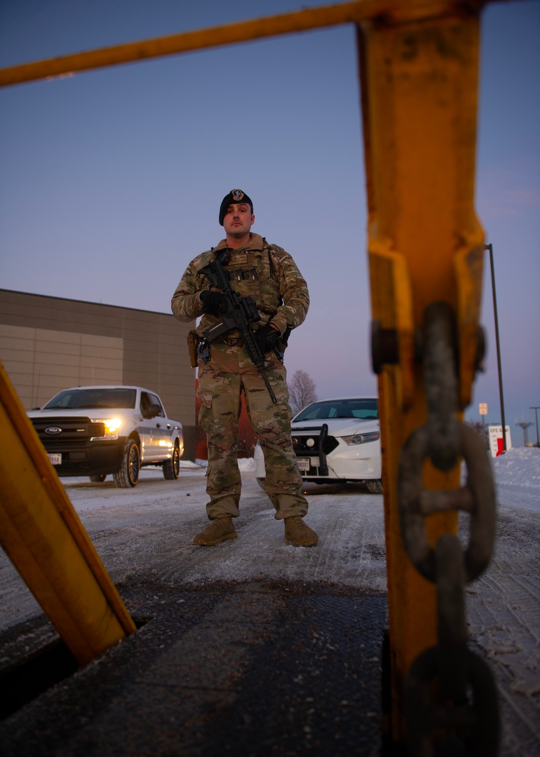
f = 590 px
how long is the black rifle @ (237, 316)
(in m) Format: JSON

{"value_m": 0.81}

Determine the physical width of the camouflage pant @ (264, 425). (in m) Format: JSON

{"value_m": 0.44}

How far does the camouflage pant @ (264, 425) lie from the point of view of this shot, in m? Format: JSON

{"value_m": 3.03}

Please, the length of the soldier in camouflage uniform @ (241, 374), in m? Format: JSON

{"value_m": 1.84}

